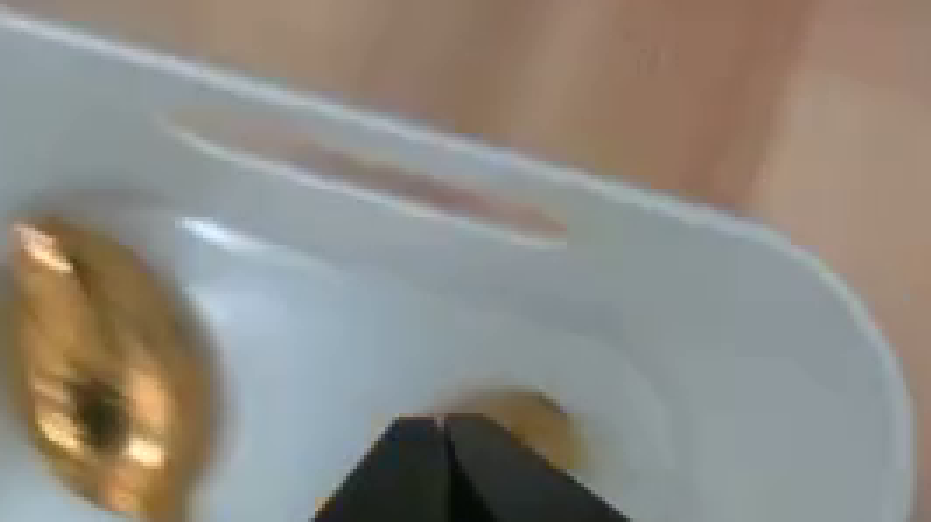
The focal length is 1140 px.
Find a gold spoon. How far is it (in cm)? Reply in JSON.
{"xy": [106, 348], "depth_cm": 19.1}
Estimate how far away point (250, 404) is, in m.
0.21
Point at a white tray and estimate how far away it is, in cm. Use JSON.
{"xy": [407, 271], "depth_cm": 20.9}
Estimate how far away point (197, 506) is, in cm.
20.7
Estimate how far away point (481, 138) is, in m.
0.21
